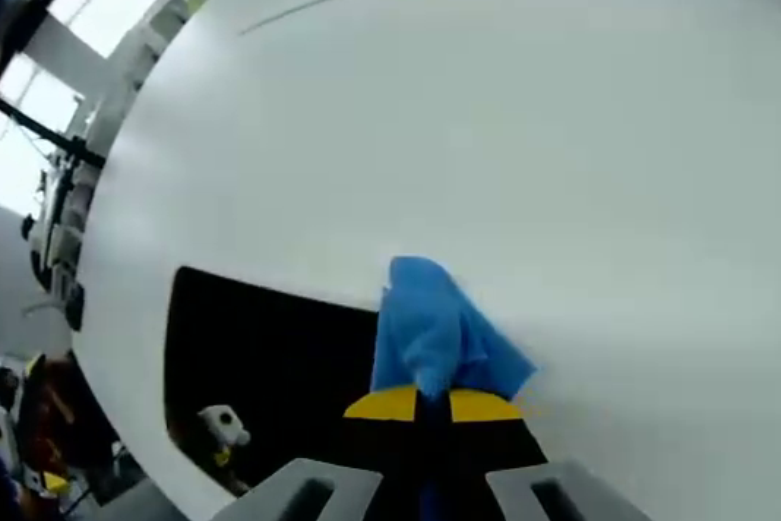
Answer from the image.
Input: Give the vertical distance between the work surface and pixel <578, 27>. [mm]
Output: 0
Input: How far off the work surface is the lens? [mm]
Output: 141
